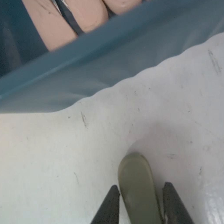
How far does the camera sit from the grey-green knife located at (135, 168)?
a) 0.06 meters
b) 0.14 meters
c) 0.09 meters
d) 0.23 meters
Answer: c)
